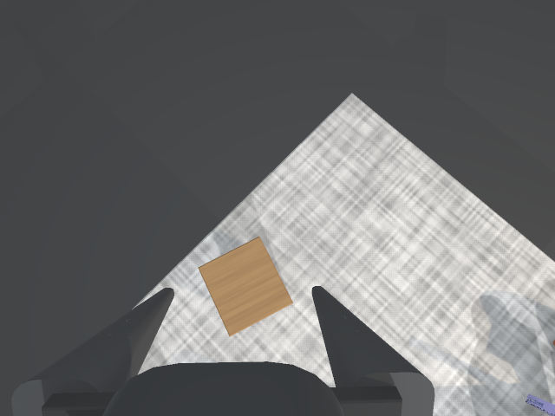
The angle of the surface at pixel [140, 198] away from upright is 90°.
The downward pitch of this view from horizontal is 77°.
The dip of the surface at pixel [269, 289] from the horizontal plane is 0°.
